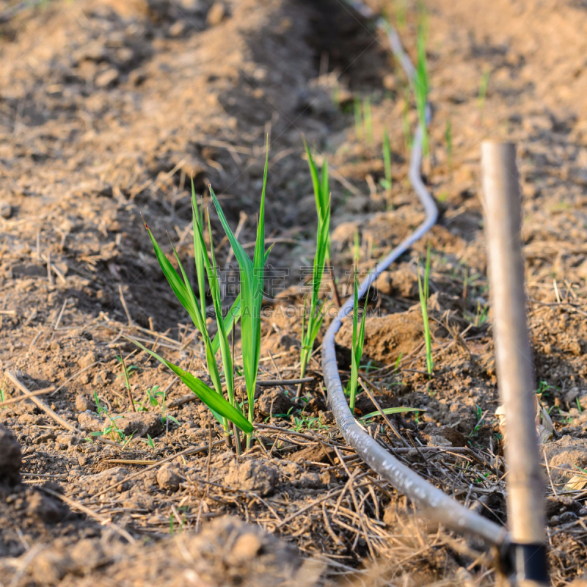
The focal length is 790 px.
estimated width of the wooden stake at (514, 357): 0.024 meters
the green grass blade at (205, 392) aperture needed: 0.013 meters
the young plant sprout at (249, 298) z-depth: 0.726 meters
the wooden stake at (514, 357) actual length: 0.321 meters
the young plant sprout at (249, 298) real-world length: 0.284 meters
